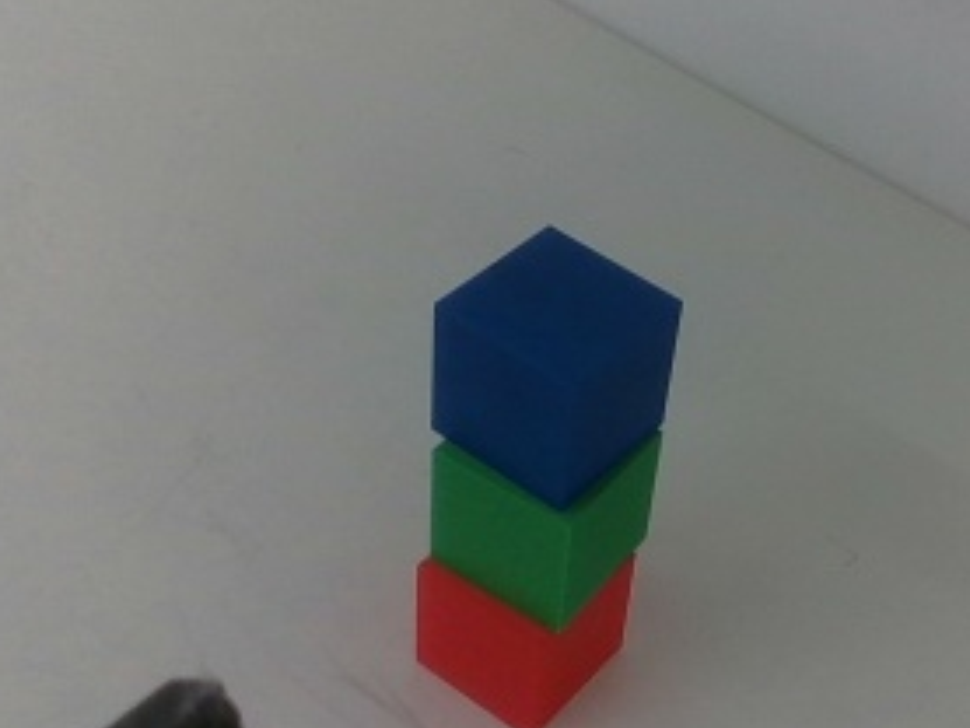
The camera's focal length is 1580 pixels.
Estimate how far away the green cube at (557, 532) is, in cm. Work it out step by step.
True size: about 6.4 cm
Opposite edges: (432, 537), (645, 530)
Size in the image = sqrt((645 - 432)^2 + (537 - 530)^2) = 213 px
Depth = focal length * true size / size in the image = 1580 * 6.4 / 213 = 47.5 cm
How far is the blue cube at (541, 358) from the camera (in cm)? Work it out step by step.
True size: about 7.3 cm
Opposite edges: (441, 298), (657, 428)
Size in the image = sqrt((657 - 441)^2 + (428 - 298)^2) = 252 px
Depth = focal length * true size / size in the image = 1580 * 7.3 / 252 = 45.8 cm
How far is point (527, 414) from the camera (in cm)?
41.9
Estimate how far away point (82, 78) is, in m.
0.74
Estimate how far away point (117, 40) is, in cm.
76.8
